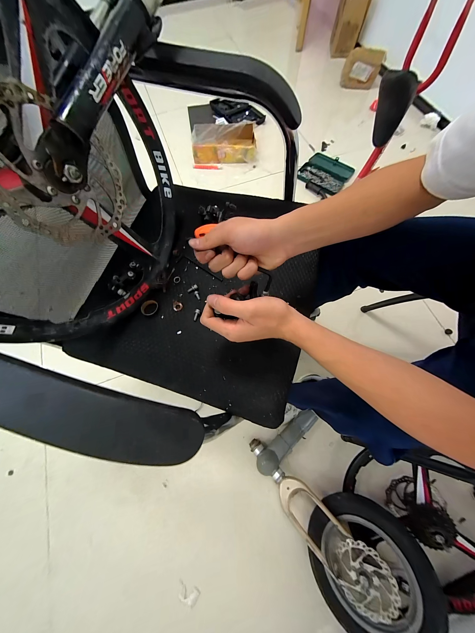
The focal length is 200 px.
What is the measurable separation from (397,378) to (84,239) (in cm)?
42.2

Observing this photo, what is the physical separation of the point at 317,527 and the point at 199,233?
0.862 m

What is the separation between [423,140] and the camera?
122.6 centimetres

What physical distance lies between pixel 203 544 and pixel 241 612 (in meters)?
0.197

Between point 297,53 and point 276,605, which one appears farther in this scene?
point 297,53

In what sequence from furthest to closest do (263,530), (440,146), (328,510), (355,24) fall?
(355,24) → (263,530) → (328,510) → (440,146)

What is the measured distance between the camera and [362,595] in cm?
48.3

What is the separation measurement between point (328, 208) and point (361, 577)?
2.742 ft

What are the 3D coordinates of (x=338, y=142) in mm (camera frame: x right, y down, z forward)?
(597, -1028, 1181)

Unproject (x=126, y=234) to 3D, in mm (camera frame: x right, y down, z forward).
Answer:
(-194, -144, 350)

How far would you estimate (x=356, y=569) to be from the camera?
0.500 metres

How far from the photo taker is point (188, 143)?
115.7 centimetres

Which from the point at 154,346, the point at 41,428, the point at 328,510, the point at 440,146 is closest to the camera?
the point at 41,428

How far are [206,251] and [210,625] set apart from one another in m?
1.043

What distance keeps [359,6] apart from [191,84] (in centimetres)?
200.9

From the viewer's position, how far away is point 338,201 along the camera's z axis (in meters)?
0.257

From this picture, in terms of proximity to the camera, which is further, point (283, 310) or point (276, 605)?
point (276, 605)

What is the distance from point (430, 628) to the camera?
42.3 cm

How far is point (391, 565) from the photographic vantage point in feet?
1.691

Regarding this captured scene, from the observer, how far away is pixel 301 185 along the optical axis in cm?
108.7

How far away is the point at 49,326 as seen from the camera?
0.282 meters

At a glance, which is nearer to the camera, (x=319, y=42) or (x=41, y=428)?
(x=41, y=428)

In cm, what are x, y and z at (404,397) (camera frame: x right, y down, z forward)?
(17.7, 8.6, 21.1)
